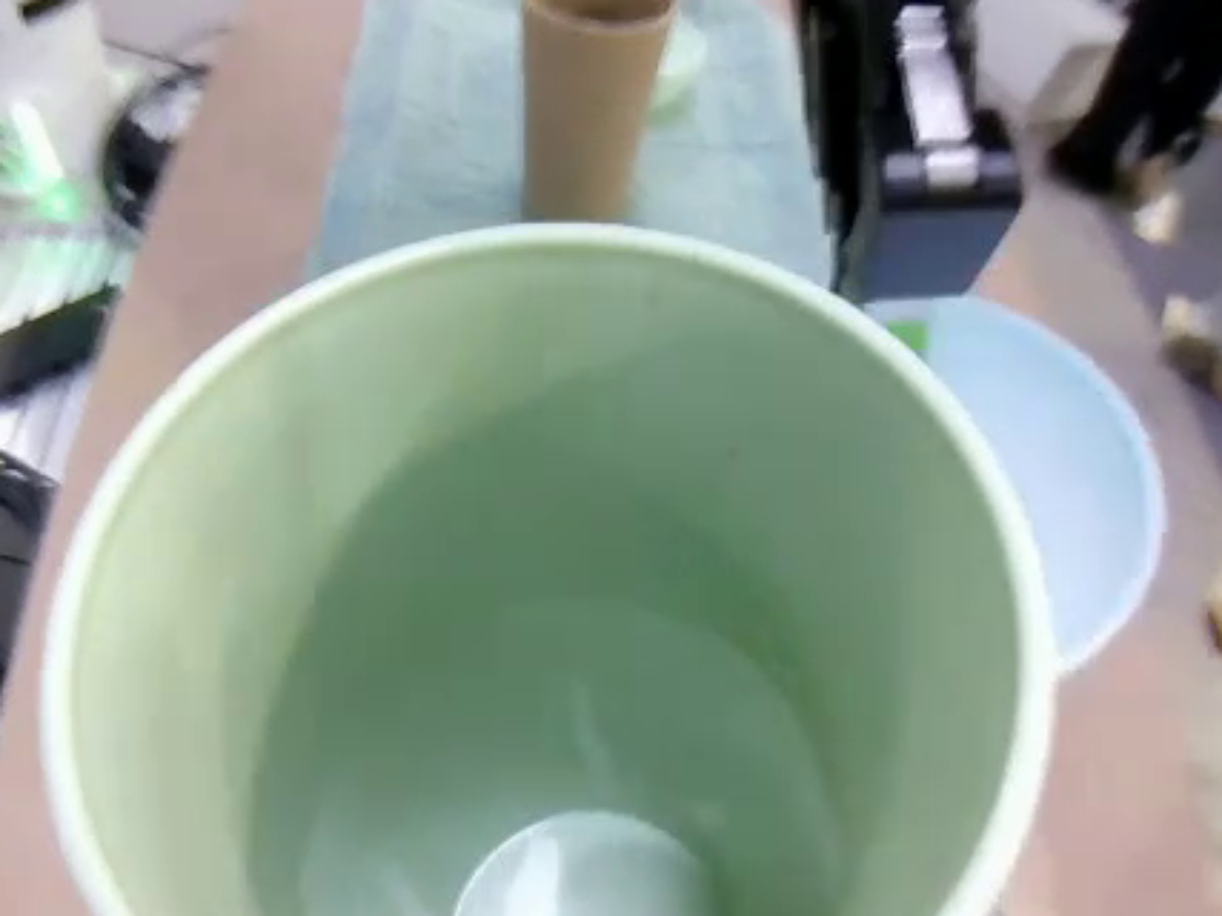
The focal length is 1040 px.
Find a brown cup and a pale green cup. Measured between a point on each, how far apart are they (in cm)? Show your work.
Brown cup: at (579, 156), depth ≈ 56.7 cm
Pale green cup: at (548, 694), depth ≈ 17.3 cm
Gap in the image plane ≈ 23.2 cm
Depth gap = 56.7 - 17.3 = 39.4 cm
Total distance = sqrt(gap in the image plane^2 + depth gap^2) = sqrt(23.2^2 + 39.4^2) = 45.7 cm
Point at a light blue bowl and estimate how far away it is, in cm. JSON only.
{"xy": [1068, 436], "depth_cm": 22.8}
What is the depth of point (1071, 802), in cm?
44.5
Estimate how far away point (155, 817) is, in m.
0.10
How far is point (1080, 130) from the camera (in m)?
2.20
